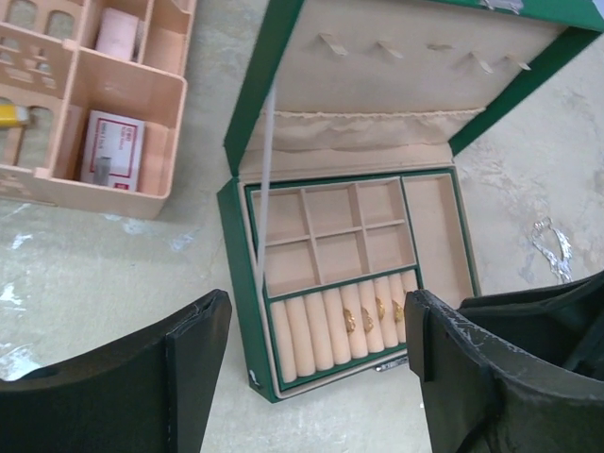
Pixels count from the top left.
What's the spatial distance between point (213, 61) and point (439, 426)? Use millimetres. 360 millimeters
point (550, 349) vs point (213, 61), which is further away point (213, 61)
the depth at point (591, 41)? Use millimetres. 265 millimeters
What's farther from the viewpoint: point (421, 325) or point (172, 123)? point (172, 123)
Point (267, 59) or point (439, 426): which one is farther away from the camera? point (267, 59)
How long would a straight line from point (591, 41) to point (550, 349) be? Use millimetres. 224 millimeters
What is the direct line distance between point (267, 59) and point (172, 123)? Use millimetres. 121 millimeters
